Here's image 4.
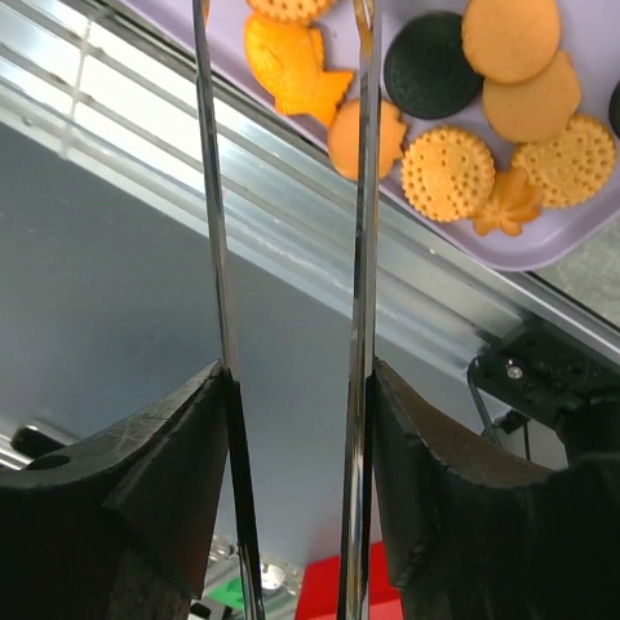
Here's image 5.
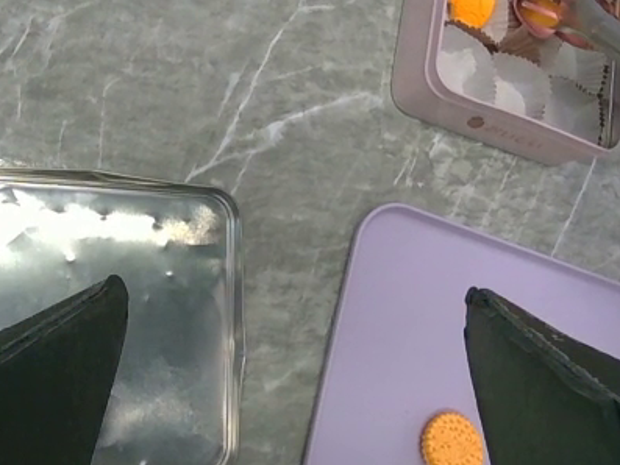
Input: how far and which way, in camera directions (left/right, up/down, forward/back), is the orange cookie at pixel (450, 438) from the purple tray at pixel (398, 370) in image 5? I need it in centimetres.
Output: Right: 3.6 cm, down: 4.7 cm, back: 0.7 cm.
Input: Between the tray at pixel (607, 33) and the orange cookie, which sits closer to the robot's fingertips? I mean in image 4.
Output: The orange cookie.
